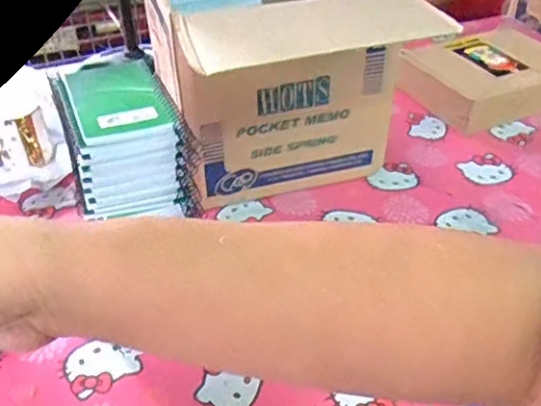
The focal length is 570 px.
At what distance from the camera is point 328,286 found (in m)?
0.244

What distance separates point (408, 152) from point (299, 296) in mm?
723

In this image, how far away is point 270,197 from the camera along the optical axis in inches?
33.74

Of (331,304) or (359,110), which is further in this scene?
(359,110)

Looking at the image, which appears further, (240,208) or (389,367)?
(240,208)

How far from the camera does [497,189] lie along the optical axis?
0.865m

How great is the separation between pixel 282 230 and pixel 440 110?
80.7cm

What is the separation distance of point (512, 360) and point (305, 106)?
56.1cm

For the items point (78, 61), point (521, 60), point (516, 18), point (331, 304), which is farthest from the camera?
point (78, 61)

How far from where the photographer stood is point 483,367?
257 millimetres

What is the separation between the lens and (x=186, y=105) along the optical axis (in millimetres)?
720

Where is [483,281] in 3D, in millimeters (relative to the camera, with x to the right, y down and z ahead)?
(93, 34, 250)

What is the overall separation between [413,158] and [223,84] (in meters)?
0.357

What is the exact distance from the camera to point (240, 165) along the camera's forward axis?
0.802m

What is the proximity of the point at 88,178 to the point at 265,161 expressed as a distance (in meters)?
0.358

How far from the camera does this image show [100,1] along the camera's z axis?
1906 mm

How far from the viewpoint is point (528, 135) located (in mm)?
971

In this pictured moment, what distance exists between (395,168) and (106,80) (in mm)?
508

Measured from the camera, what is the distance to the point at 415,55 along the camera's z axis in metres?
0.992

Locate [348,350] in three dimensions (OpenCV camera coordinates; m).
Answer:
(0.034, 0.064, 0.247)

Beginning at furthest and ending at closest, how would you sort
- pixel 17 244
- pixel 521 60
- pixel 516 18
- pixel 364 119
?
pixel 516 18 > pixel 521 60 > pixel 364 119 > pixel 17 244

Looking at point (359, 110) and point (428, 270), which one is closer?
point (428, 270)

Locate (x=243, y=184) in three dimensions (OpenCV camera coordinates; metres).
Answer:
(-0.039, -0.027, 0.817)
